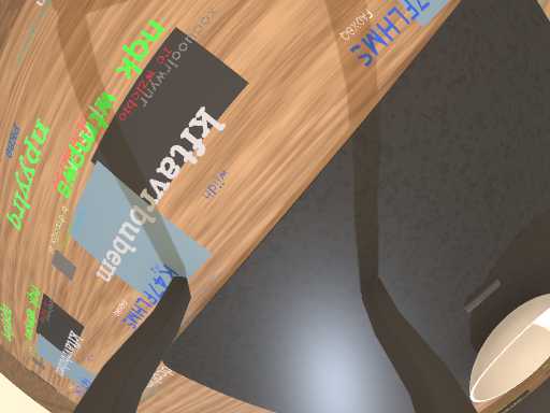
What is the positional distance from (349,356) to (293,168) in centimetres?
14.7

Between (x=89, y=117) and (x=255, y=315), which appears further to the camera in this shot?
(x=255, y=315)

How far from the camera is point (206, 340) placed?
0.173 m

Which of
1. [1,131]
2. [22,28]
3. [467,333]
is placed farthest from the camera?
[467,333]

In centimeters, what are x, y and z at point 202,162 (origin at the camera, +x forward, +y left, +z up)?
(13.1, 3.6, 2.1)

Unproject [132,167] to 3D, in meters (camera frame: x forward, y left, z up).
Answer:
(0.131, 0.075, 0.021)

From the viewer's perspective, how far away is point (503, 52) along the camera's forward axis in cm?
10.2

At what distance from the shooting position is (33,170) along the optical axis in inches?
5.14

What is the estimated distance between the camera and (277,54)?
112mm

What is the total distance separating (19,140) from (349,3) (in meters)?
0.212

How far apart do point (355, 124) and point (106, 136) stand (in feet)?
0.421

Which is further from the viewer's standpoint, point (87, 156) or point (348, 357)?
point (348, 357)

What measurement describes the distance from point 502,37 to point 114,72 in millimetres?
216

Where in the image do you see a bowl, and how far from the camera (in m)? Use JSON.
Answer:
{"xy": [516, 354], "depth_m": 0.186}

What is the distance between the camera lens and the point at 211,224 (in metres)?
0.143

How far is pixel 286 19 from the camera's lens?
10.6 centimetres

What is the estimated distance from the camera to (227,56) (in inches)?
4.43

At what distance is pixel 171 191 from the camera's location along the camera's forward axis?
0.448ft
